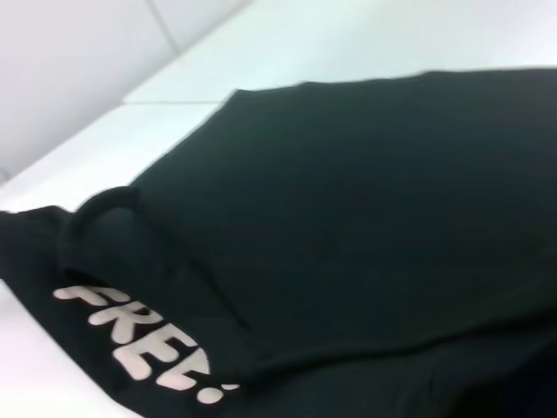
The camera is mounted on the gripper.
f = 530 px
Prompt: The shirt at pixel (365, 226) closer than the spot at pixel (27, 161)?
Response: Yes

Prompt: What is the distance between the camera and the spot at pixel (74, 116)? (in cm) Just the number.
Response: 94

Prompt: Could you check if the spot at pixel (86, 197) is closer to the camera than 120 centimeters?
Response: Yes

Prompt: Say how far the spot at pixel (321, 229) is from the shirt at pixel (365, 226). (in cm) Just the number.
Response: 3

